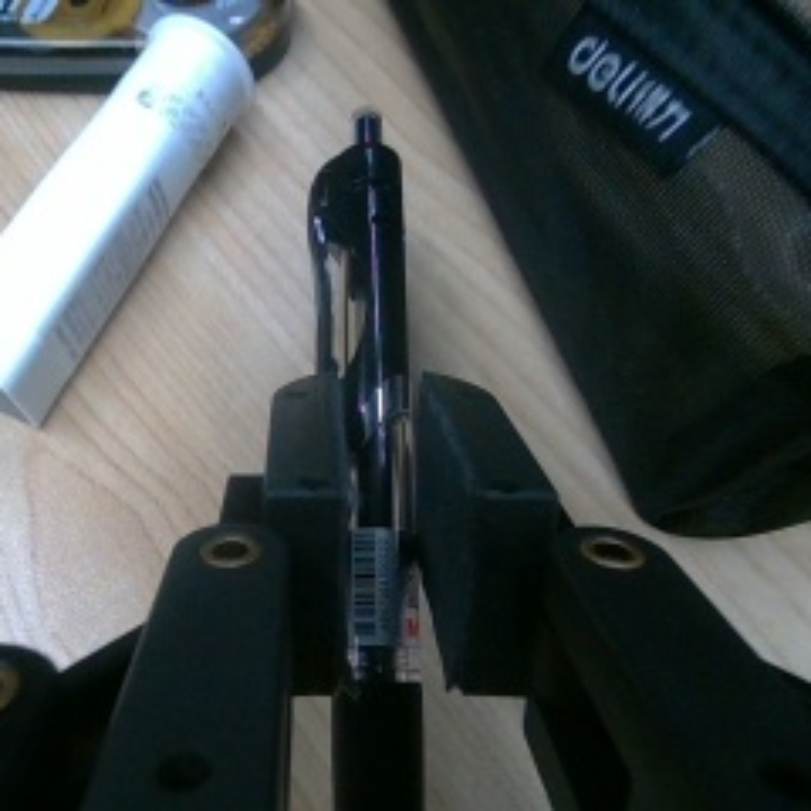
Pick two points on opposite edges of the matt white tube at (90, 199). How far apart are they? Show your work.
Physical size ≈ 2.4 cm
Endpoints: (49, 172), (156, 243)
Size in the image = sqrt((156 - 49)^2 + (243 - 172)^2) = 128 px
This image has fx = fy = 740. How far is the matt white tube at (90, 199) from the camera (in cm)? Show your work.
Depth = focal length * physical size / size in the image = 740 * 2.4 / 128 = 13.9 cm
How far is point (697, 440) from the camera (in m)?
0.113
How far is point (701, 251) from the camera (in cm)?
9.6
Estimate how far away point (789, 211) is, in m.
0.087
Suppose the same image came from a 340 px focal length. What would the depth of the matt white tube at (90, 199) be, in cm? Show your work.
Depth = focal length * physical size / size in the image = 340 * 2.4 / 128 = 6.4 cm
